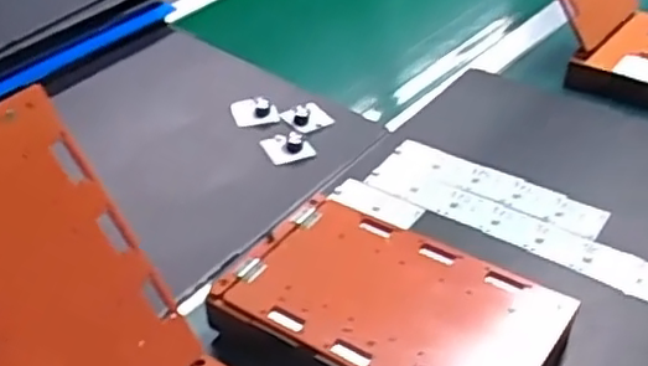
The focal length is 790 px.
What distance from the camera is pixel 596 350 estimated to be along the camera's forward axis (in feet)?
2.09

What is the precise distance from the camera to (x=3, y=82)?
2.949 ft

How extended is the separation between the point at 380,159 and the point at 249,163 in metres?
0.14

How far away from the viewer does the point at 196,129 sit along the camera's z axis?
2.904 ft

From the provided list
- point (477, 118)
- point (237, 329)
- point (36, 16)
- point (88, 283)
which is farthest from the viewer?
point (36, 16)

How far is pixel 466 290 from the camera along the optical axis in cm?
64.2

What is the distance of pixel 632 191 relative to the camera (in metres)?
0.77

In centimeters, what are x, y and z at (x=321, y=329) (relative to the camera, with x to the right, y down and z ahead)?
(-0.2, 11.2, 60.6)

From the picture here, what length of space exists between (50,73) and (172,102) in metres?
0.17

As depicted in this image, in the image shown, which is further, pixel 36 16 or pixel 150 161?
pixel 36 16

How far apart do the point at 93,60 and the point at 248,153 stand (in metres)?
0.26

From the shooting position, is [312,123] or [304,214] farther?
[312,123]

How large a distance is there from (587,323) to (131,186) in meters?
0.46

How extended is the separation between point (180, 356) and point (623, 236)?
1.338 ft

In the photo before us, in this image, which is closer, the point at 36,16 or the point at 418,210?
the point at 418,210

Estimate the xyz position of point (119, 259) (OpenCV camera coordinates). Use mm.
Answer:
(-146, 55, 553)

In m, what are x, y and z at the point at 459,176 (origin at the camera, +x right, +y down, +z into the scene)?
(0.133, -0.005, 0.806)

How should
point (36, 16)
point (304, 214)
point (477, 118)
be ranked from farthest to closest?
point (36, 16), point (477, 118), point (304, 214)

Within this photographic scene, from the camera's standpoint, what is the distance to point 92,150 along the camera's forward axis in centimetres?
81.8

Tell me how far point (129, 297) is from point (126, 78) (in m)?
0.37

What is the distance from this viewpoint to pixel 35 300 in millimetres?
511

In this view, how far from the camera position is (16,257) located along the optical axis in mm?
507

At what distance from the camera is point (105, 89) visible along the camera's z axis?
2.758ft
